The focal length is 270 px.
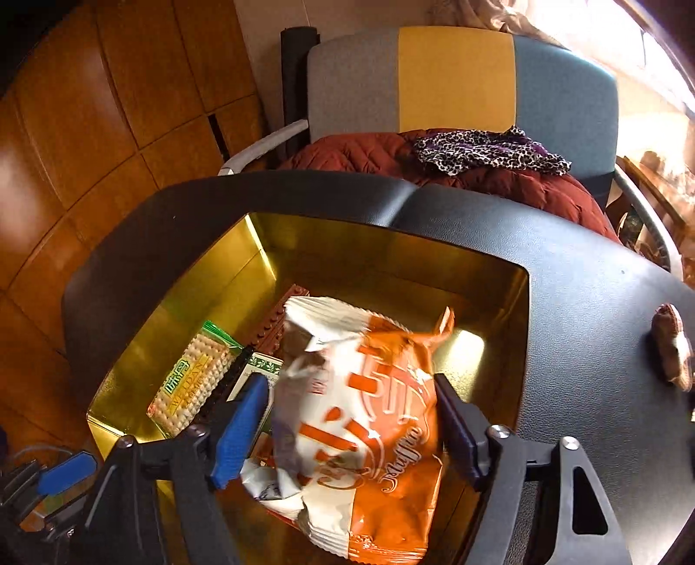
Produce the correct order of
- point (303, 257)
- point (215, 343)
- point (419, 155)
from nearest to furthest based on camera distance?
1. point (215, 343)
2. point (303, 257)
3. point (419, 155)

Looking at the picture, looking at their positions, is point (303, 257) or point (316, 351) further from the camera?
point (303, 257)

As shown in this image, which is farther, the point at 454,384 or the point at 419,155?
the point at 419,155

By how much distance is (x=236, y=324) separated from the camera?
0.235 metres

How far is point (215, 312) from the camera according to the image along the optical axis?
0.813ft

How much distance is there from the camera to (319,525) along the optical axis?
3.18 inches

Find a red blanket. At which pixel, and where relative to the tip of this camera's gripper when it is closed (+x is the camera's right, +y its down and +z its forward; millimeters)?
(368,154), offset (57, -446, 515)

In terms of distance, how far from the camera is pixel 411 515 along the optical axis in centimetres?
8.2

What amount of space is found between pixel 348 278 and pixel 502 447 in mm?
201

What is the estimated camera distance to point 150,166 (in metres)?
0.756

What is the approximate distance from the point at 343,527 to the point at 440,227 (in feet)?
0.972

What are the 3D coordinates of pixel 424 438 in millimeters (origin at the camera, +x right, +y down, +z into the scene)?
(27, 47, 84)

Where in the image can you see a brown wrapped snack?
[673, 343]

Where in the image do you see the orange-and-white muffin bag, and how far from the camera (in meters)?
[369, 417], 0.079 meters

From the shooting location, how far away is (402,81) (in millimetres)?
616

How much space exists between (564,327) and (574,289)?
0.193ft

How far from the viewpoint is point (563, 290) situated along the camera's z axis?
20.8 cm

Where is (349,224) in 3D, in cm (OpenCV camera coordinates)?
(0.2, -6.8, 21.7)

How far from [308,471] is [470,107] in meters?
0.906

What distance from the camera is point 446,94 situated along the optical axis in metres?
0.585
